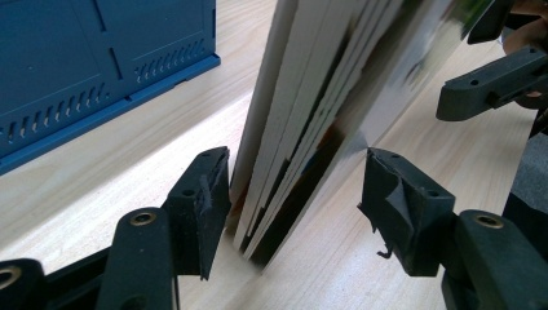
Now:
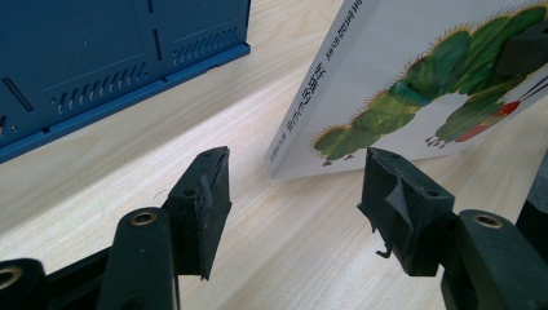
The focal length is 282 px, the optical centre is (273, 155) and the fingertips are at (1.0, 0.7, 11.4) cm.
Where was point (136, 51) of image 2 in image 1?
[92, 72]
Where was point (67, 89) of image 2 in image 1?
[16, 118]
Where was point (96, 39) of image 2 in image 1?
[43, 63]
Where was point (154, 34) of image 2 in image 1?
[110, 53]
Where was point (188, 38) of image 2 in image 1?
[149, 54]
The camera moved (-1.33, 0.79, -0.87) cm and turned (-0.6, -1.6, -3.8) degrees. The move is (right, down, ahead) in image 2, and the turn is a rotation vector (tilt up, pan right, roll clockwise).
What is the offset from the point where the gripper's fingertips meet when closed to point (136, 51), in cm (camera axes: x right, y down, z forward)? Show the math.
In image 1: (92, 72)
Lens distortion: small
With the camera's turn undone = (92, 72) rotated by (0.6, 1.6, 3.8) degrees = (108, 59)
Parallax in x = 108 - 136 = -28 px
Pixels from centre = 108 - 273 = -165 px
Depth = (focal length * move right - pixels from centre * move ahead) / parallax = (282 * (-1.33) - (-165) * (-0.87)) / (-28) = (-375.06 - 143.55) / (-28) = -518.61 / (-28) = 18.5 cm
Right of the camera = (x - centre x) * depth / focal length = (136 - 273) * 18.5 / 282 = -9.0 cm
Down from the camera = (y - centre y) * depth / focal length = (51 - 155) * 18.5 / 282 = -6.8 cm
From the fingertips = (right, down, depth) - fingertips = (-9.0, -6.8, 18.5) - (1.0, 0.7, 11.4) = (-10.0, -7.5, 7.1) cm
Between the fingers? no
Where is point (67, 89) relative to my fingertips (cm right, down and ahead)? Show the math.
In image 1: (16, 118)
Lens distortion: small
With the camera's turn undone = (16, 118) rotated by (0.6, 1.6, 3.8) degrees = (33, 100)
Parallax in x = 33 - 67 = -34 px
Pixels from centre = 33 - 273 = -240 px
Depth = (focal length * move right - pixels from centre * move ahead) / parallax = (282 * (-1.33) - (-240) * (-0.87)) / (-34) = (-375.06 - 208.8) / (-34) = -583.86 / (-34) = 17.2 cm
Right of the camera = (x - centre x) * depth / focal length = (67 - 273) * 17.2 / 282 = -12.6 cm
Down from the camera = (y - centre y) * depth / focal length = (89 - 155) * 17.2 / 282 = -4.0 cm
From the fingertips = (right, down, depth) - fingertips = (-12.6, -4.0, 17.2) - (1.0, 0.7, 11.4) = (-13.6, -4.7, 5.8) cm
Between the fingers? no
